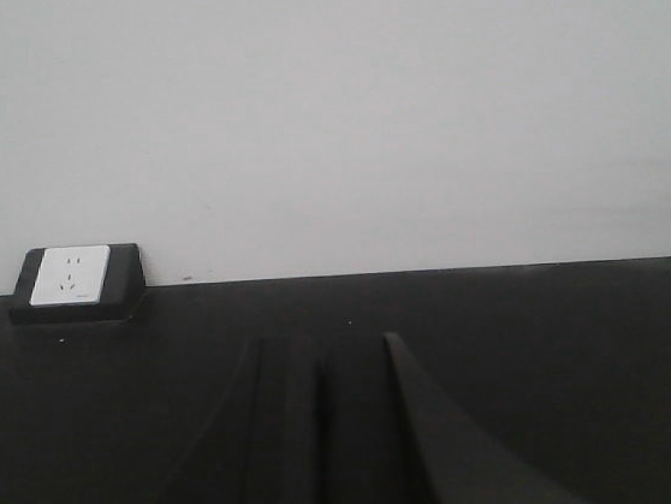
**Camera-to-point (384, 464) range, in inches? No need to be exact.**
3 in

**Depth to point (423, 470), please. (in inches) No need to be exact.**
3 in

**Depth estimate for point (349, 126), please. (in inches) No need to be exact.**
29 in

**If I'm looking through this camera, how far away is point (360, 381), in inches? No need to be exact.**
4 in

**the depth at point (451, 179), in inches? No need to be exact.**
30 in

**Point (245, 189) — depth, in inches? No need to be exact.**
30 in

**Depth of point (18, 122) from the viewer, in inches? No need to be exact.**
29 in

